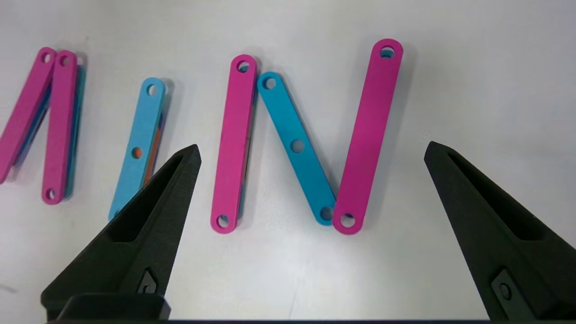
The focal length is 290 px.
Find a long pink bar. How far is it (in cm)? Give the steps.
Position in the image: (63, 93)
Edges: (53, 203), (67, 50)
Span in pixels = √((67 - 53)² + (203 - 50)²) = 154 px
True span ≈ 12.8 cm
Depth = focal length · true span / span in pixels = 290 · 12.8 / 154 = 24.1 cm
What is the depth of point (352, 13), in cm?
20.8
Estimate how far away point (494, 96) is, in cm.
18.5
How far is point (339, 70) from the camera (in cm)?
20.7
